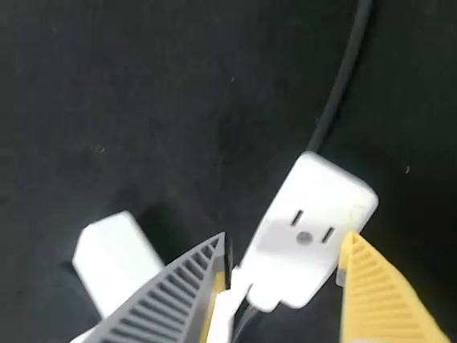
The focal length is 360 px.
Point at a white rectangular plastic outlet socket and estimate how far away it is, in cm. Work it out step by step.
Pixel: (322, 202)
Opposite edges: (259, 309), (344, 171)
Size in pixels = √((344 - 259)² + (309 - 171)²) = 162 px
Real size ≈ 6.2 cm
Distance from the camera = focal length · real size / size in pixels = 360 · 6.2 / 162 = 13.8 cm
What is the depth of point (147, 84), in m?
0.18
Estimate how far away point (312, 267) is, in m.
0.13
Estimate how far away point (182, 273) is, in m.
0.11
